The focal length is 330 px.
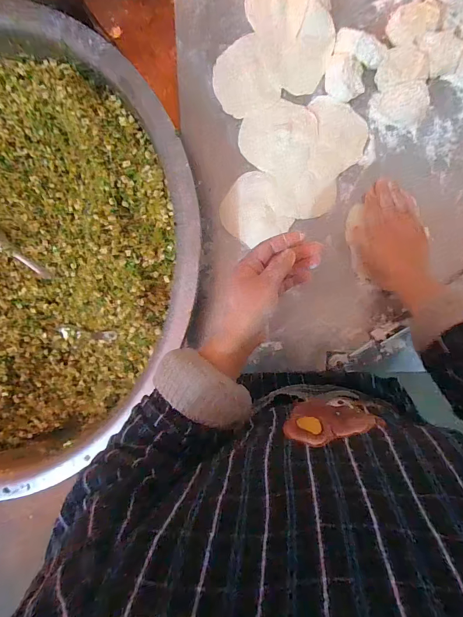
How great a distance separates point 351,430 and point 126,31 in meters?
1.780

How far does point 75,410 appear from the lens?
58.4 centimetres

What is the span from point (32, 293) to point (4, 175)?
0.706 feet

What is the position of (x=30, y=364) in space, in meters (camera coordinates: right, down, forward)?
(-0.371, 0.104, 0.612)

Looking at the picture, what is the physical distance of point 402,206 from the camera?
0.464 metres

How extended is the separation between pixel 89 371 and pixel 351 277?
48.6 cm

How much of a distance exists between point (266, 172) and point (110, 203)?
250 millimetres

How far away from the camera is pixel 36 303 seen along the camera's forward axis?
0.611 meters

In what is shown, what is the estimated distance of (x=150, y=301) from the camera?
536mm

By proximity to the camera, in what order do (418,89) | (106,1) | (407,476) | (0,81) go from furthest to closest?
(106,1)
(0,81)
(418,89)
(407,476)

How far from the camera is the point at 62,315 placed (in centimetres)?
61.9

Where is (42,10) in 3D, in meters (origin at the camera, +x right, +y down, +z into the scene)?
(-0.265, -0.418, 0.465)

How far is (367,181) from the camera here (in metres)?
0.479

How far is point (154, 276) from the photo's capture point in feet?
1.787

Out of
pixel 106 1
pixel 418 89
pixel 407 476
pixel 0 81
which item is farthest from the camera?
pixel 106 1

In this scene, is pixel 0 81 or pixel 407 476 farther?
pixel 0 81

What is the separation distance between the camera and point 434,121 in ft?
1.538

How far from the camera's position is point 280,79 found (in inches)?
19.20

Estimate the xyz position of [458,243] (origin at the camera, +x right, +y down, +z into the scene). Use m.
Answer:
(0.324, -0.093, 0.474)

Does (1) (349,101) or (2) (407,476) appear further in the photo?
(1) (349,101)

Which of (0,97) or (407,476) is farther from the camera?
(0,97)

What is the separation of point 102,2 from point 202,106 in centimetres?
132.4

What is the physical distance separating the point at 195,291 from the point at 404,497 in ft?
1.081
